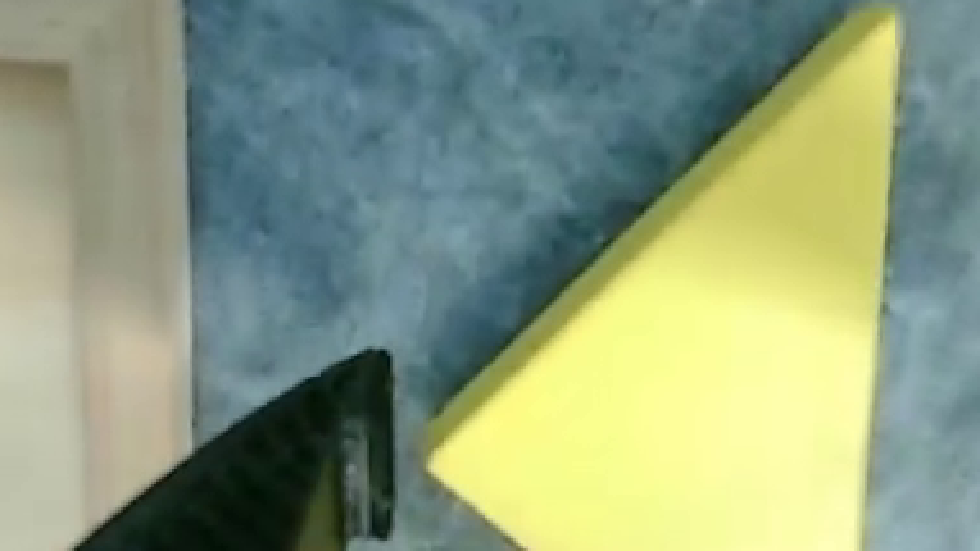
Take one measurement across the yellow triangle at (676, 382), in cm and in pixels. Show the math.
Real size ≈ 4.2 cm
Edge pixels: (486, 368), (873, 397)
Apparent size = sqrt((873 - 486)^2 + (397 - 368)^2) = 388 px
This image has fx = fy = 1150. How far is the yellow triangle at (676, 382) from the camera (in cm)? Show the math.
Depth = focal length * real size / apparent size = 1150 * 4.2 / 388 = 12.4 cm
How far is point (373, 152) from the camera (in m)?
0.126
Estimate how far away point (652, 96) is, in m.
0.124
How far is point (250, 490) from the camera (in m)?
0.099
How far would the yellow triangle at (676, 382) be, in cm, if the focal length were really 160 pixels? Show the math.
Depth = focal length * real size / apparent size = 160 * 4.2 / 388 = 1.7 cm
